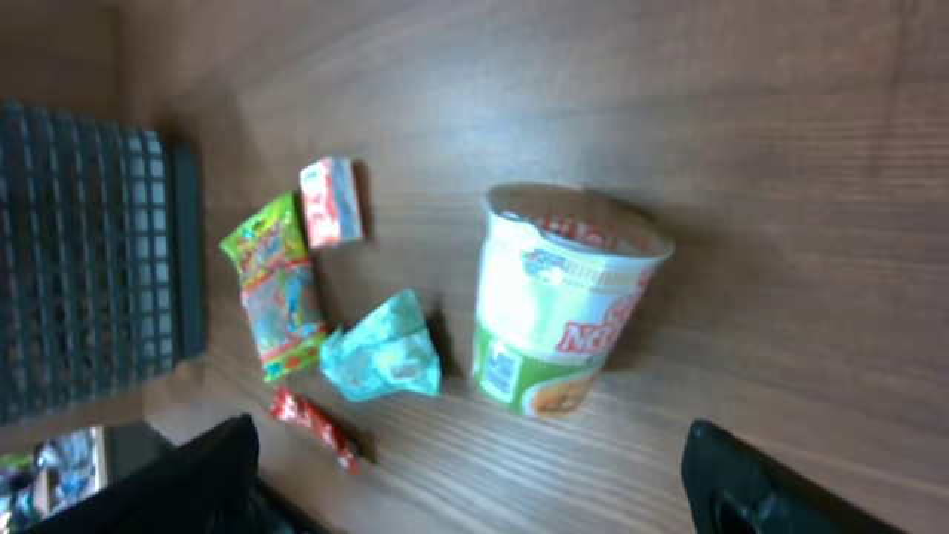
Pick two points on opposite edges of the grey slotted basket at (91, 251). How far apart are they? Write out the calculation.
Physical size: about 34.7 cm
Edges: (98, 122), (98, 396)
Size in the image = 396 - 122 = 274 px
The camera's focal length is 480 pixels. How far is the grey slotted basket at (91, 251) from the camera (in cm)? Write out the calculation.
Depth = focal length * physical size / size in the image = 480 * 34.7 / 274 = 60.8 cm
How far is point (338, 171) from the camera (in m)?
0.423
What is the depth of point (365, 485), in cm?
46.8
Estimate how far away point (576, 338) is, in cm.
23.1
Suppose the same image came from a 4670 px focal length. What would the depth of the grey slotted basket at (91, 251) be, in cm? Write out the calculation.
Depth = focal length * physical size / size in the image = 4670 * 34.7 / 274 = 591.4 cm
